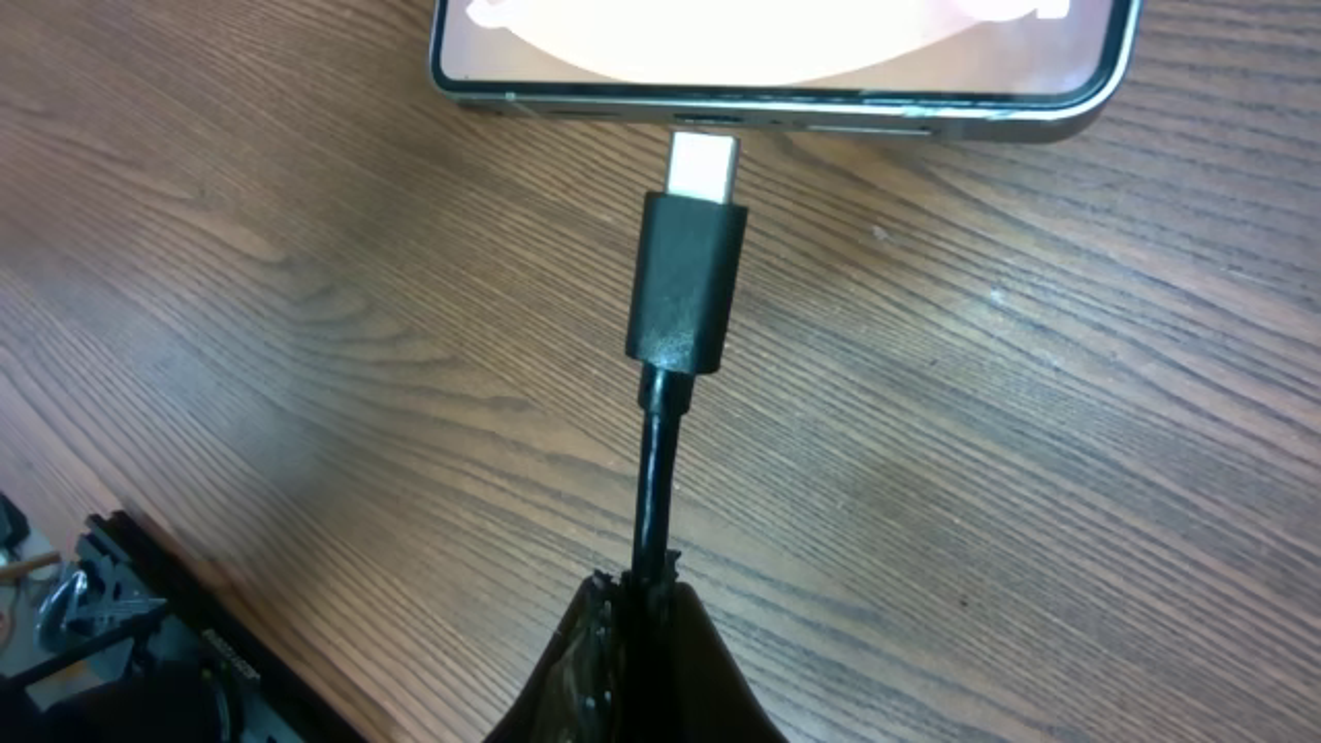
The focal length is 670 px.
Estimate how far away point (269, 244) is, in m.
0.393
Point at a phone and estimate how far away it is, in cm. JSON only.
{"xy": [919, 69], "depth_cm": 6.2}
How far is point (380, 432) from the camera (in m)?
0.356
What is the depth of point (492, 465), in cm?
32.8
